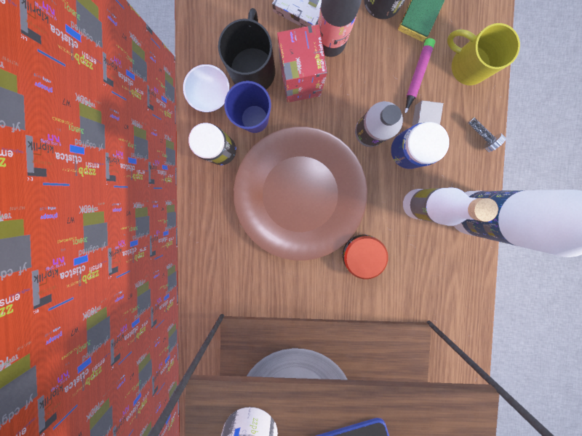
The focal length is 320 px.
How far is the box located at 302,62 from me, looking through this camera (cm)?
51.0 cm
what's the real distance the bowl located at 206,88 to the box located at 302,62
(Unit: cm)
22.1 cm
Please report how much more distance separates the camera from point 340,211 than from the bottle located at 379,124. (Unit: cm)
11.9 cm
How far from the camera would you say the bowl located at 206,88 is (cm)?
63.3 cm
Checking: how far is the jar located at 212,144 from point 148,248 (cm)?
45.6 cm
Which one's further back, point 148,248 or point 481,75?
point 148,248
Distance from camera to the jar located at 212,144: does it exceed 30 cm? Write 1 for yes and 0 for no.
1
